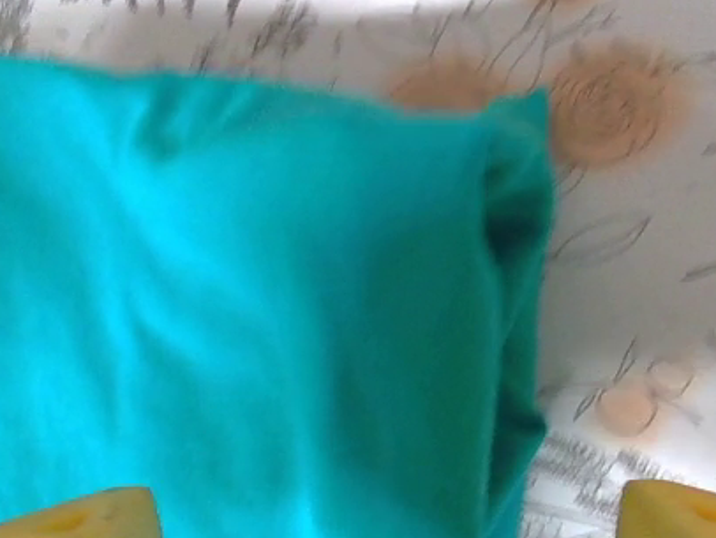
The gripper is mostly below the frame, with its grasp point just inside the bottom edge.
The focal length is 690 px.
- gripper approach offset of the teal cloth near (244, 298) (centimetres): 4.8
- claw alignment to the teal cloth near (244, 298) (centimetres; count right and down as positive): [-2.7, -0.7]
